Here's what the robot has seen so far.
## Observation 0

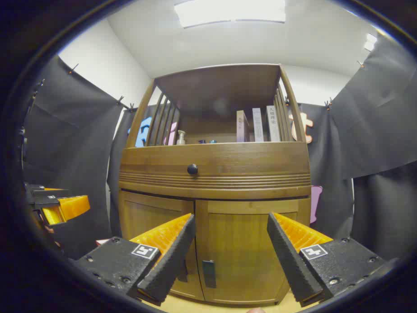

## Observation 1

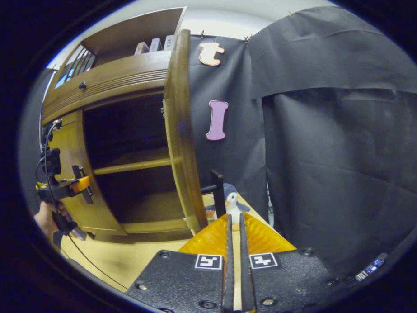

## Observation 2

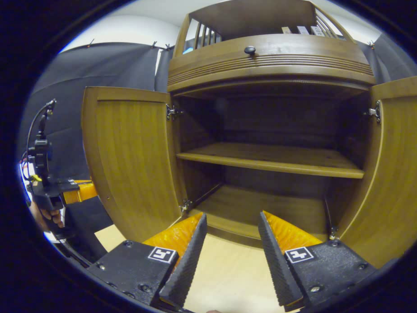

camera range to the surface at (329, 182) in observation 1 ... 421 millimetres.
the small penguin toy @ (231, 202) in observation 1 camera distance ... 513 millimetres.
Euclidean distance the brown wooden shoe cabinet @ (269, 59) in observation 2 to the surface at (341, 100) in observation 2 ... 337 millimetres.
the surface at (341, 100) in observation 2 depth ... 302 millimetres.
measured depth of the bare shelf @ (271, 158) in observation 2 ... 359 millimetres.
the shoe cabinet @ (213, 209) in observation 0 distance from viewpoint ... 311 millimetres.
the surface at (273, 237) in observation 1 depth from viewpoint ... 81 millimetres.
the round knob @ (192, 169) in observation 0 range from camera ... 332 millimetres.
